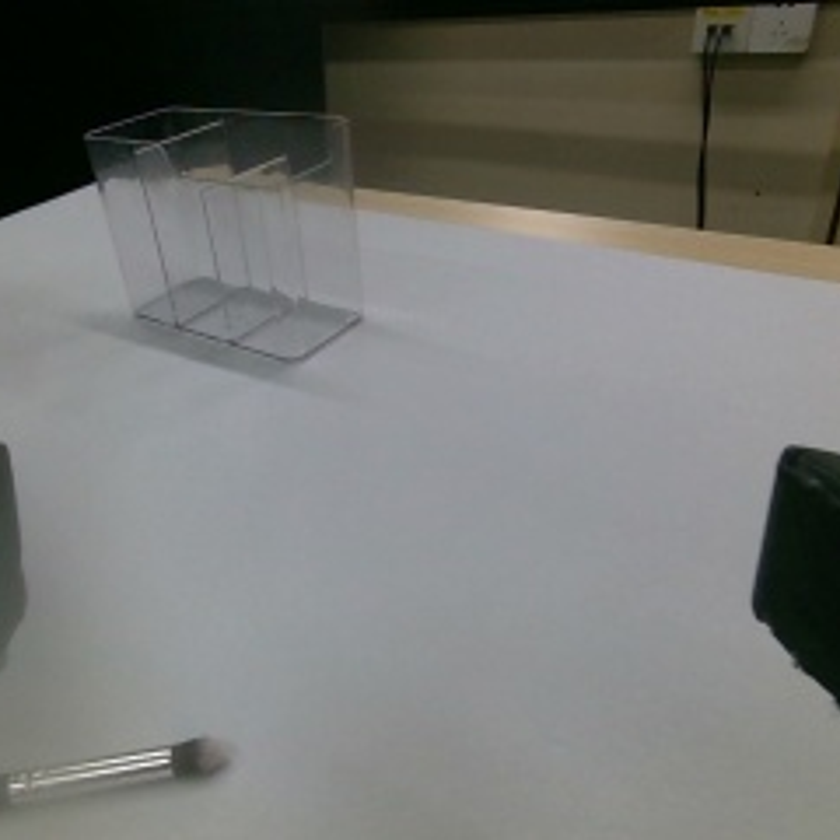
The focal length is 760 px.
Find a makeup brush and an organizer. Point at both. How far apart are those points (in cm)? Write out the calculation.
Makeup brush: pixel (190, 761), depth ≈ 19.1 cm
Organizer: pixel (222, 183), depth ≈ 33.0 cm
Gap in the image plane ≈ 18.8 cm
Depth gap = 33.0 − 19.1 = 13.9 cm
Straight-line distance = √(gap in the image plane² + depth gap²) = √(18.8² + 13.9²) = 23.4 cm
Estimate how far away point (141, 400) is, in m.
0.35
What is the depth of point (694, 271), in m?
0.40
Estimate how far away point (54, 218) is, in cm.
62.0
